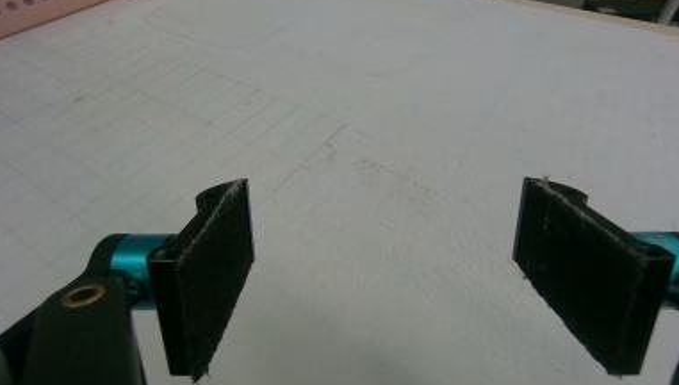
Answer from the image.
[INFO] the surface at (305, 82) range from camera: 290mm
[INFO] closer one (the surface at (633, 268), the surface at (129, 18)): the surface at (633, 268)
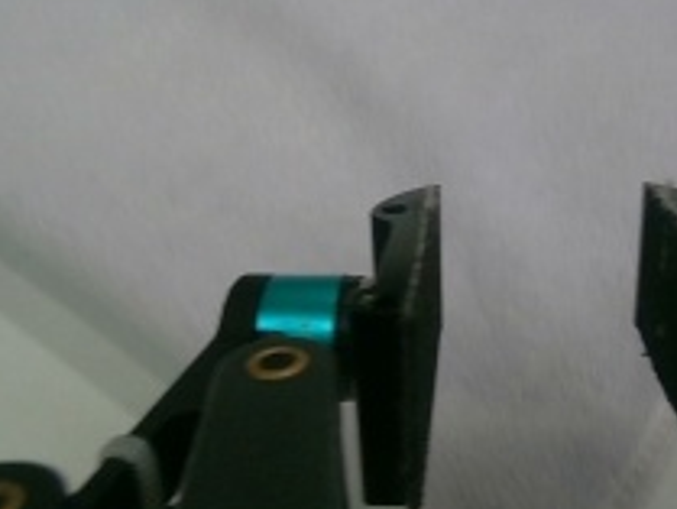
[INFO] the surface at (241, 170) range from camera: 194mm
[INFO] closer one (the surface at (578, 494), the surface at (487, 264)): the surface at (578, 494)
